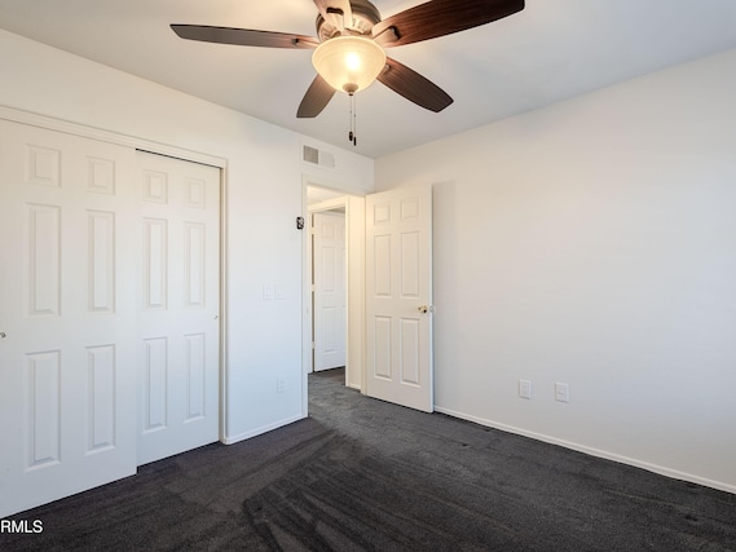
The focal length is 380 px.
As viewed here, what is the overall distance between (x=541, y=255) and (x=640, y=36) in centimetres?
141

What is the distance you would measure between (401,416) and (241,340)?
154 cm

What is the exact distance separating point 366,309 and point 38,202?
8.90ft

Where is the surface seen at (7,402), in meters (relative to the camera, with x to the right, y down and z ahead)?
(-1.88, 0.66, 1.95)

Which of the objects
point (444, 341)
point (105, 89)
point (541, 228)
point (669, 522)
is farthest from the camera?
point (444, 341)

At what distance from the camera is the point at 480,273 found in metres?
3.24

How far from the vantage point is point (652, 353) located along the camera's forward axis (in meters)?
2.42

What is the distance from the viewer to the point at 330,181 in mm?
3592

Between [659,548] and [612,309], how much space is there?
1.35 metres

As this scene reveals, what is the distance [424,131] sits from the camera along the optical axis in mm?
3292

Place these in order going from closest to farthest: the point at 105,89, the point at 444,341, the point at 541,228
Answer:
the point at 105,89 < the point at 541,228 < the point at 444,341

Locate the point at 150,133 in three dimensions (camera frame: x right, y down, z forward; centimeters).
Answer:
(-142, -93, 246)

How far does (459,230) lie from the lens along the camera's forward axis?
3374mm

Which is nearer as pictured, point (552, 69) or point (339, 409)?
point (552, 69)

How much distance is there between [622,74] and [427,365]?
257 centimetres

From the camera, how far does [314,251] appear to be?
502cm

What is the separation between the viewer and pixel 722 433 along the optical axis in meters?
2.19

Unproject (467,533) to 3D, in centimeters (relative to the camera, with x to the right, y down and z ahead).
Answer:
(48, 123, 182)

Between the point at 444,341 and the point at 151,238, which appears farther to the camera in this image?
the point at 444,341

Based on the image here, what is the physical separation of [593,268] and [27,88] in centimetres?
358

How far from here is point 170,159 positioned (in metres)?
2.61

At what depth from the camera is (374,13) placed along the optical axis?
1.55m

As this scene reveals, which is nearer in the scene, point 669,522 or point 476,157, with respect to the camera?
point 669,522
